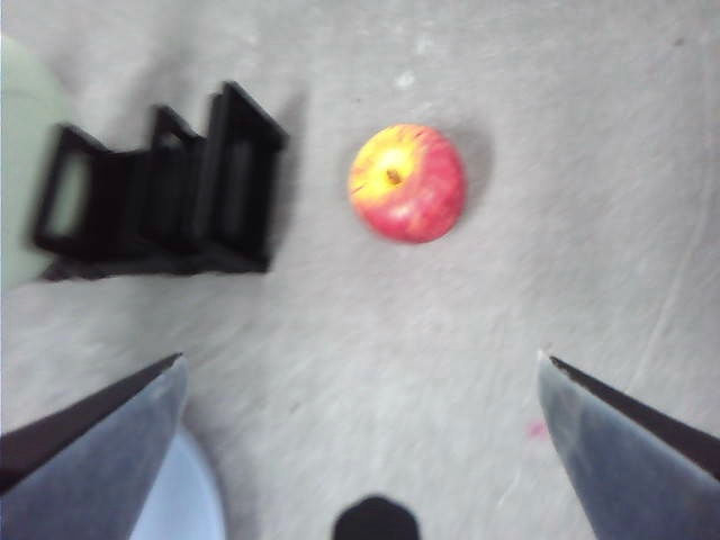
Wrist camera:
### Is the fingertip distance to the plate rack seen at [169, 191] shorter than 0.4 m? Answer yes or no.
Yes

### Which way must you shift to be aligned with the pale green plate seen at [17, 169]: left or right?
Left

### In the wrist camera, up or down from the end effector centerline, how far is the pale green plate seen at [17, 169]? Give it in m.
Up 0.005 m

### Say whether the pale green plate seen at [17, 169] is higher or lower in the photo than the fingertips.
Higher

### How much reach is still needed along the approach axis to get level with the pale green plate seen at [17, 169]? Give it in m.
0.263 m

